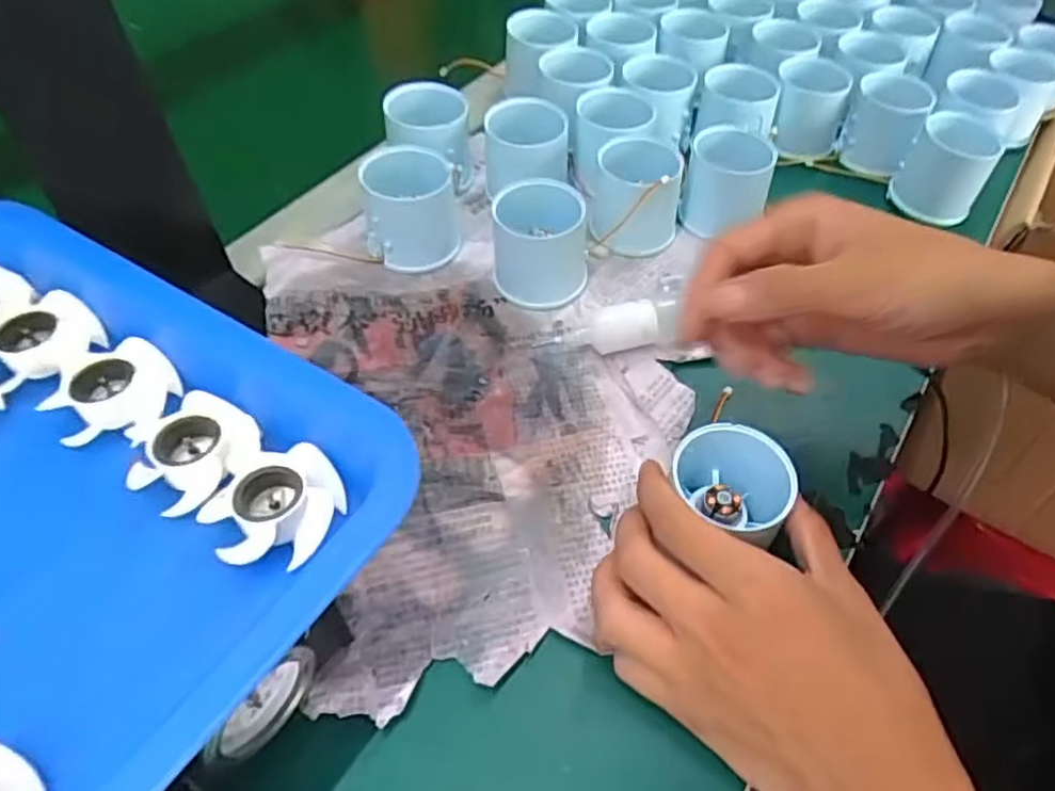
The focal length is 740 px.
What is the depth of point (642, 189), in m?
0.42
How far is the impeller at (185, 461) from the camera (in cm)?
26.5
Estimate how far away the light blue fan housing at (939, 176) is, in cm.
49.5
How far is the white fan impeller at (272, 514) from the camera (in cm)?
25.3
